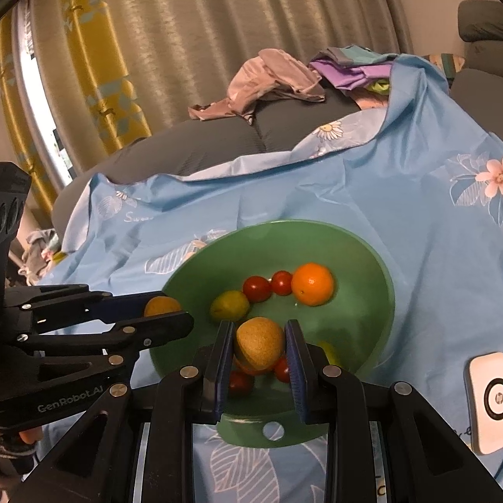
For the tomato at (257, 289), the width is 33 mm.
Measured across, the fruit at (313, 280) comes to 44 mm.
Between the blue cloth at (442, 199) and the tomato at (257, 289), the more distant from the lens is the blue cloth.
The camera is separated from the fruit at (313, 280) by 231 mm.
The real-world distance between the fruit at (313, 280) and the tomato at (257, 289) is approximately 67 mm.
